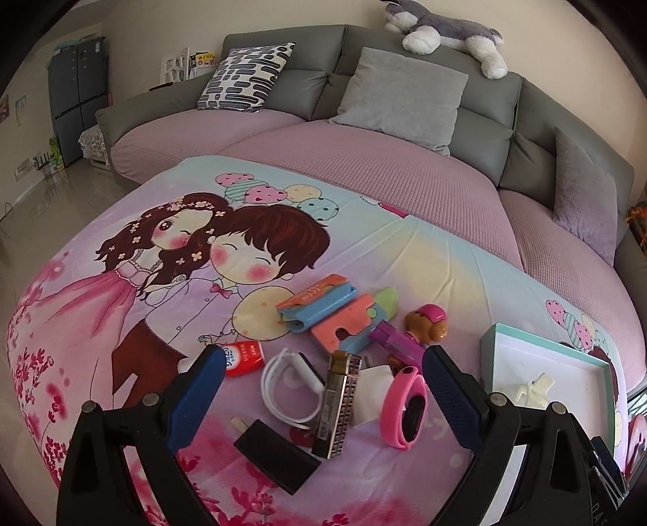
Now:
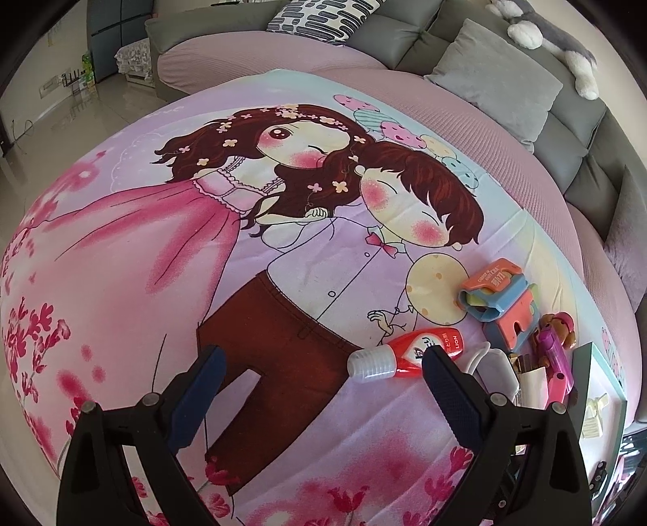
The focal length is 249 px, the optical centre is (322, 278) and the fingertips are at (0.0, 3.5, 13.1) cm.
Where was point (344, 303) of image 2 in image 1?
[184, 333]
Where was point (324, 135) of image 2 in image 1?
[194, 218]
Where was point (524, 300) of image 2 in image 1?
[356, 306]
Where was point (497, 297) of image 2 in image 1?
[298, 311]
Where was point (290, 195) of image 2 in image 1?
[165, 270]
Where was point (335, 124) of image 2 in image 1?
[205, 205]
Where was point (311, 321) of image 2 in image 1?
[165, 345]
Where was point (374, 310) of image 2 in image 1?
[203, 335]
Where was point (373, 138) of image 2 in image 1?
[233, 208]
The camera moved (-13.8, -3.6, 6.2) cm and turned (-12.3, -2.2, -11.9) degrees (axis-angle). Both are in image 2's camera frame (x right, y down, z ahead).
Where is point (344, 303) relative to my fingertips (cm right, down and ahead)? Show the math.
Same point in image 1: (184, 333)
Lens distortion: too large to triangulate
Estimated depth ≈ 15.1 cm
Right of the camera = (x − centre x) × depth / focal length = (344 − 322) × 15.1 / 249 = 1.3 cm
Down from the camera = (y − centre y) × depth / focal length = (303 − 278) × 15.1 / 249 = 1.5 cm
Offset = (right, down, depth) − fingertips = (1.3, 1.5, 15.1) − (0.0, 3.5, 13.1) = (1.3, -2.0, 2.0) cm
Would closing now pinch that exact spot? no
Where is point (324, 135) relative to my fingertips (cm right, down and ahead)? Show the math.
Same point in image 1: (194, 218)
Lens distortion: too large to triangulate
Estimated depth ≈ 21.6 cm
Right of the camera ≈ 0.2 cm
Down from the camera ≈ -14.1 cm
Offset = (right, down, depth) − fingertips = (0.2, -14.1, 21.6) − (0.0, 3.5, 13.1) = (0.2, -17.6, 8.5) cm
Would closing now pinch that exact spot? no
